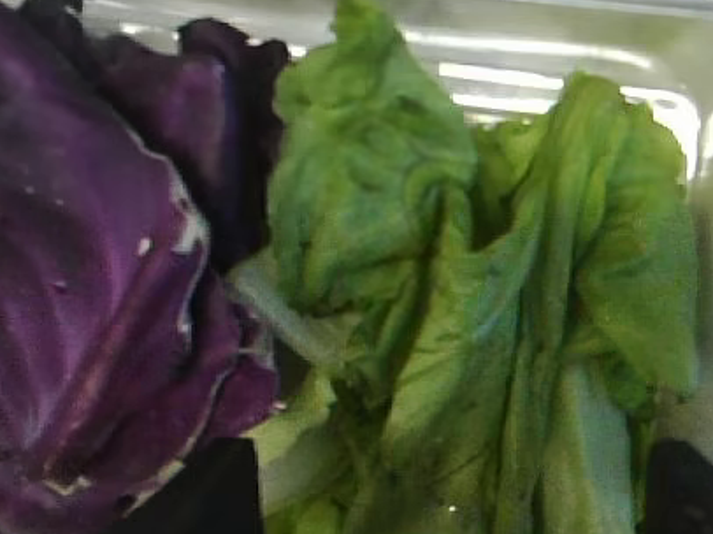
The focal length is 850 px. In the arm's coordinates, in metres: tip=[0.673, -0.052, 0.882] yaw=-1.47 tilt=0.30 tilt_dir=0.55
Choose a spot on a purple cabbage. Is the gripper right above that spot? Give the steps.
Purple cabbage: at (72, 348)
Where the gripper would land: (473, 446)
Gap right in the picture ≈ -0.068 m
Gap up in the picture ≈ 0.017 m
Picture right, in the arm's axes = (cos(yaw), sin(yaw)) = (cos(-1.47), sin(-1.47)) = (0.101, -0.995)
Picture up, in the arm's axes = (-sin(yaw), cos(yaw)) = (0.995, 0.101)
Move = gap right × picture right + gap up × picture up = -0.068 × (0.101, -0.995) + 0.017 × (0.995, 0.101) = (0.010, 0.069) m
Target = tip + move = (0.673, -0.052) + (0.010, 0.069) = (0.683, 0.017) m
Distance to move = √(0.010² + 0.069²) = 0.070 m
Lined up (within 0.02 m)? 0.070 ≥ 0.02, so no
